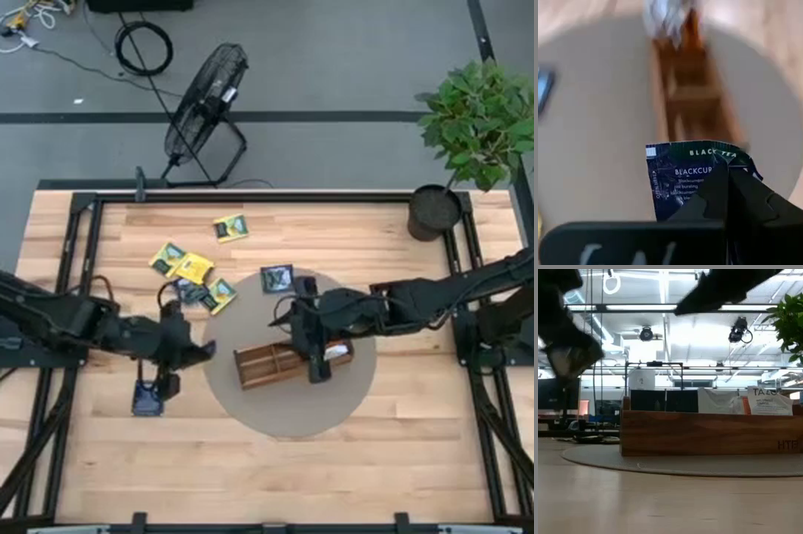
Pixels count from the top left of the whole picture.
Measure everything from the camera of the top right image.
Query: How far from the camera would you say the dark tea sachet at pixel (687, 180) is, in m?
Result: About 0.113 metres
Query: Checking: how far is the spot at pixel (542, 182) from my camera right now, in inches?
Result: About 9.6 inches
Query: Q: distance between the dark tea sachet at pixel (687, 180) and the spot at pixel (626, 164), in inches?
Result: About 6.0 inches
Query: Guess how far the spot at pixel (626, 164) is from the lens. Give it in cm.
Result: About 25.6 centimetres
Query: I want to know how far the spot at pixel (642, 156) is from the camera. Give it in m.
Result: About 0.262 metres
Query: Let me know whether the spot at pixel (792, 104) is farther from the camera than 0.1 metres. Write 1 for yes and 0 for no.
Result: 1
